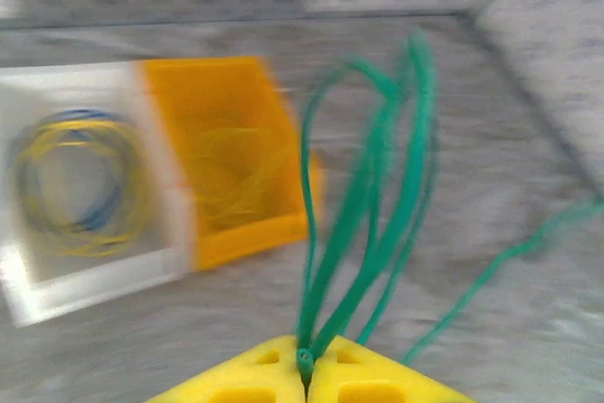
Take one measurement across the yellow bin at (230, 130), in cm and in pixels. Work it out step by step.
Physical size ~ 18.2 cm
Edges: (208, 59), (260, 250)
Size in the image = sqrt((260 - 208)**2 + (250 - 59)**2) = 198 px
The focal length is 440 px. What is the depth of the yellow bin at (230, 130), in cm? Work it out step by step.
Depth = focal length * physical size / size in the image = 440 * 18.2 / 198 = 40.4 cm
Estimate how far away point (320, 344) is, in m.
0.083
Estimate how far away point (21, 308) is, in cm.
29.0
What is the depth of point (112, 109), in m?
0.384
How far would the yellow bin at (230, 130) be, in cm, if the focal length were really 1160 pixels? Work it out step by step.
Depth = focal length * physical size / size in the image = 1160 * 18.2 / 198 = 106.6 cm
